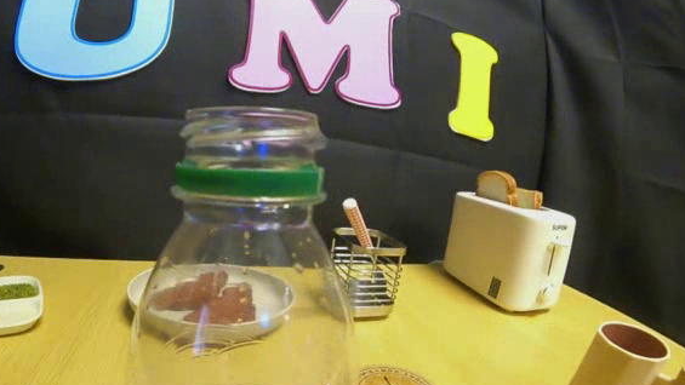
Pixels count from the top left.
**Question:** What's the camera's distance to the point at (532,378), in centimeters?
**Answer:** Around 33.7 centimetres.

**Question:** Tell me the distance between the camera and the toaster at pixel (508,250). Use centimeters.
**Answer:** 54.7 centimetres, roughly.

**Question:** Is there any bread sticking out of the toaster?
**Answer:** Yes, slices of bread are poking out of the top.

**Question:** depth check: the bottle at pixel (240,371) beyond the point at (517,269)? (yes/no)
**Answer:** no

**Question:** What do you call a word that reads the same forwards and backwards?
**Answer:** A word that reads the same both ways is called a palindrome.

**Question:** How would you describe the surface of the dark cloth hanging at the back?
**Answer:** Plain with soft folds and creases

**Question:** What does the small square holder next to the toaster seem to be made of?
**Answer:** It seems to be made of metal wire.

